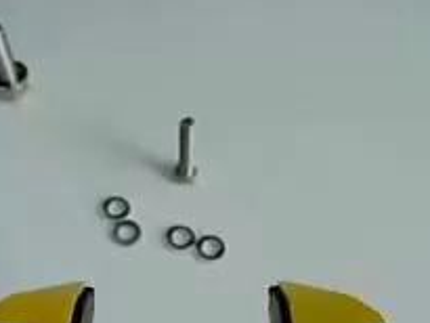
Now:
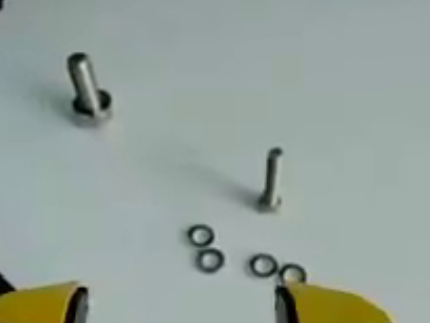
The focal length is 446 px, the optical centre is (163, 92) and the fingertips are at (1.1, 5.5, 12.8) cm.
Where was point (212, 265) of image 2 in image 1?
[128, 237]
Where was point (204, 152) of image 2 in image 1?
[120, 124]
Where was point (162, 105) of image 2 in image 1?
[79, 78]
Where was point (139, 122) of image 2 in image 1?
[55, 95]
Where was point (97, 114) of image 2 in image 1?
[14, 86]
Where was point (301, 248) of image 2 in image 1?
[220, 221]
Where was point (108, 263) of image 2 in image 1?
[25, 239]
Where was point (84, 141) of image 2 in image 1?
[1, 114]
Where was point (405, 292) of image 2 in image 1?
[339, 266]
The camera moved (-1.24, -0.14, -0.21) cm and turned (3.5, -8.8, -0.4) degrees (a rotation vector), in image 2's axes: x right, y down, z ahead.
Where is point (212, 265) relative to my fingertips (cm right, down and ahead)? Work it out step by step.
In image 1: (128, 237)
Lens distortion: too large to triangulate
Depth by eye: about 27.2 cm
Right of the camera: about 3.2 cm
Down from the camera: about 11.2 cm
From the fingertips = (right, down, depth) - fingertips = (3.2, 11.2, 27.2) - (1.1, 5.5, 12.8) = (2.1, 5.7, 14.4) cm
Between the fingers? no
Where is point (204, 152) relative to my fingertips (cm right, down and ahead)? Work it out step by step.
In image 1: (120, 124)
Lens distortion: small
Corrected for the turn = (120, 124) rotated by (-3.5, 8.8, 0.4) degrees = (188, 151)
Parallax in x = 188 - 204 = -16 px
Pixels from centre = 188 - 163 = 25 px
Depth = (focal length * move right - pixels from centre * move ahead) / parallax = (446 * (-1.24) - 25 * (-0.21)) / (-16) = (-553.04 - (-5.25)) / (-16) = -547.79 / (-16) = 34.2 cm
Right of the camera = (x - centre x) * depth / focal length = (204 - 163) * 34.2 / 446 = 3.1 cm
Down from the camera = (y - centre y) * depth / focal length = (152 - 92) * 34.2 / 446 = 4.6 cm
From the fingertips = (right, down, depth) - fingertips = (3.1, 4.6, 34.2) - (1.1, 5.5, 12.8) = (2.0, -0.9, 21.4) cm
Between the fingers? no
